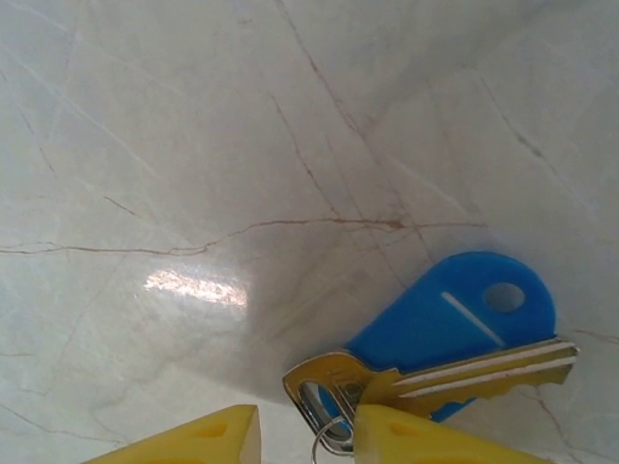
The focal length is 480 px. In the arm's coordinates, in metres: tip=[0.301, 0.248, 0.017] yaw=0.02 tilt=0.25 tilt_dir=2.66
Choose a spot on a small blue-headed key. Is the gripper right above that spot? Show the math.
Small blue-headed key: pixel (452, 321)
Spot straight below the gripper: (313, 412)
Error right in the picture ~ 0.025 m
Error up in the picture ~ 0.023 m
Picture right, in the arm's axes = (cos(yaw), sin(yaw)) = (cos(0.02), sin(0.02)) = (1.000, 0.020)
Picture up, in the arm's axes = (-sin(yaw), cos(yaw)) = (-0.020, 1.000)
Move = error right * picture right + error up * picture up = 0.025 * (1.000, 0.020) + 0.023 * (-0.020, 1.000) = (0.025, 0.024) m
Target = tip + move = (0.301, 0.248) + (0.025, 0.024) = (0.326, 0.272) m
Distance to move = sqrt(0.025**2 + 0.024**2) = 0.035 m
Lined up (within 0.02 m)? 0.035 >= 0.02, so no
